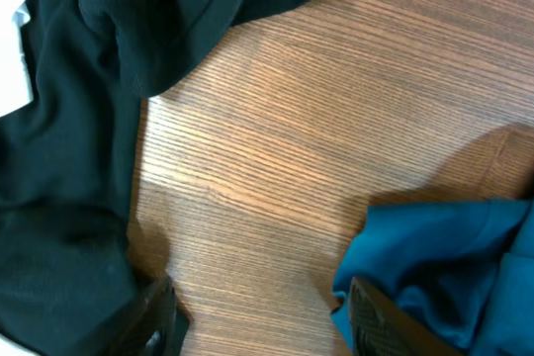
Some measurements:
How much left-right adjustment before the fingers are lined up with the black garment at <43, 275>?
Centering the tool tip on the black garment at <43, 275> calls for a sideways translation of 105 mm to the left.

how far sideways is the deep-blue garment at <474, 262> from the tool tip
The lateral shift required before the jaws line up with the deep-blue garment at <474, 262> is 130 mm to the right.

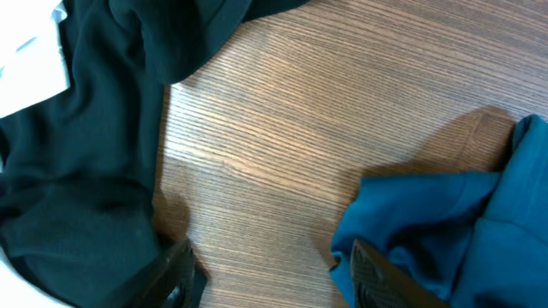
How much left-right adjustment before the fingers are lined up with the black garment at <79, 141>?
Centering the tool tip on the black garment at <79, 141> calls for a sideways translation of 121 mm to the left.

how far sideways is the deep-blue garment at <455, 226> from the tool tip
The lateral shift required before the jaws line up with the deep-blue garment at <455, 226> is 133 mm to the right.

